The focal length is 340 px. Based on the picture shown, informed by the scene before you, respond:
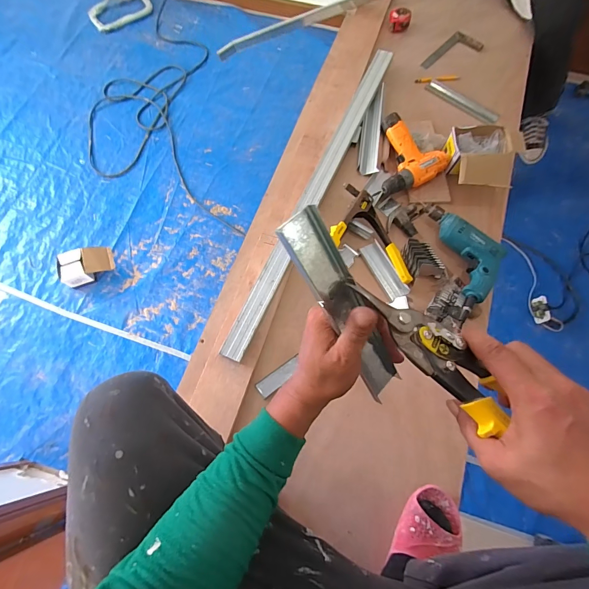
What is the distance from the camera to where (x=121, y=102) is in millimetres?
1906

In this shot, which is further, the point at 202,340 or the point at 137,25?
the point at 137,25

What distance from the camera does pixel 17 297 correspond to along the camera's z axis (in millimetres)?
1542

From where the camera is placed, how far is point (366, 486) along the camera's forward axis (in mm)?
667

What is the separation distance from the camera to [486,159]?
81.5 cm

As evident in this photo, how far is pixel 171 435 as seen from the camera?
36.6 cm

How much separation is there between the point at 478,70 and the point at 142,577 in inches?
54.15

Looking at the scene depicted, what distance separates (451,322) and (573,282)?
50.58 inches

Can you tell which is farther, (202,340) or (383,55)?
(383,55)

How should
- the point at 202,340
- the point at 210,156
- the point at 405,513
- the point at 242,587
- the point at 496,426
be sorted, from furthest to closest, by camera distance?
the point at 210,156 > the point at 202,340 > the point at 405,513 > the point at 242,587 > the point at 496,426

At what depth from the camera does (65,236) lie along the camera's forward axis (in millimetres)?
1645

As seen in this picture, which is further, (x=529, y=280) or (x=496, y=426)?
(x=529, y=280)

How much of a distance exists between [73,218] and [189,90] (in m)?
0.973

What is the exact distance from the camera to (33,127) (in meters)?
1.850

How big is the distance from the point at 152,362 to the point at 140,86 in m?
1.614

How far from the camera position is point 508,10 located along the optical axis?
111.0 cm

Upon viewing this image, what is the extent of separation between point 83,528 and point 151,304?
128.0 cm

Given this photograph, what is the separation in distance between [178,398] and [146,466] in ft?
0.276

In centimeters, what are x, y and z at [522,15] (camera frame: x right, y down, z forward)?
(75.2, -92.1, 111.1)

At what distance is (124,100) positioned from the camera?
1920mm

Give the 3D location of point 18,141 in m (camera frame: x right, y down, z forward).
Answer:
(-1.489, -0.823, 1.815)

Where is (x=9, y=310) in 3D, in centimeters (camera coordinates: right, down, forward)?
(-128.8, 7.2, 151.9)

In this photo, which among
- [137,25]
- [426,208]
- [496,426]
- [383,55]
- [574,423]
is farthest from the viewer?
[137,25]
